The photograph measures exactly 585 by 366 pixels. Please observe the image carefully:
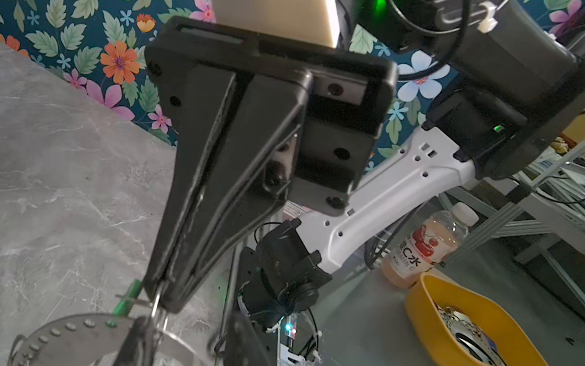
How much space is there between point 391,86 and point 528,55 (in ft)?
0.724

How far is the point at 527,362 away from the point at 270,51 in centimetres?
88.8

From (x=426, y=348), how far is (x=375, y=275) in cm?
13.4

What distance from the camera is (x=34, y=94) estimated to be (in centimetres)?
52.5

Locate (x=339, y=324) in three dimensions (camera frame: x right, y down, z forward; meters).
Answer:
(0.065, 0.210, 0.642)

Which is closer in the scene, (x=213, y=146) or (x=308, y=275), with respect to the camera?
(x=213, y=146)

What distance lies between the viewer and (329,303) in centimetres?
65.9

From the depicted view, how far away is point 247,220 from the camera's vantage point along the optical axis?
0.497 ft

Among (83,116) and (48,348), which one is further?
(83,116)

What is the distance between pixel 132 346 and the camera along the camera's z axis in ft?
0.246

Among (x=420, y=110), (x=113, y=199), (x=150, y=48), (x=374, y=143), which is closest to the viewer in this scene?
(x=150, y=48)

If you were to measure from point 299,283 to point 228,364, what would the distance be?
39.3 centimetres

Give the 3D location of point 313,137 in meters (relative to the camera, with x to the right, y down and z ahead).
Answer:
(0.008, -0.019, 0.160)

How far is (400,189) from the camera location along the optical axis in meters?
0.451

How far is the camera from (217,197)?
0.385 ft

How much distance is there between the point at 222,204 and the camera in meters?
0.117

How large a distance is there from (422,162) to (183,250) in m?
0.383

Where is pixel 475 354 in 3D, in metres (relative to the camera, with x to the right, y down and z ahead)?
(0.311, 0.281, 0.796)

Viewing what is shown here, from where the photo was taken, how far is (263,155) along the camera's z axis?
4.83 inches

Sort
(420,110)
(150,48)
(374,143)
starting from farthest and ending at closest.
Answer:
1. (420,110)
2. (374,143)
3. (150,48)

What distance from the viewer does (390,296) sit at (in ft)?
2.597

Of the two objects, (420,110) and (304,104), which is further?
(420,110)

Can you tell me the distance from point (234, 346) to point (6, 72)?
2.286 ft
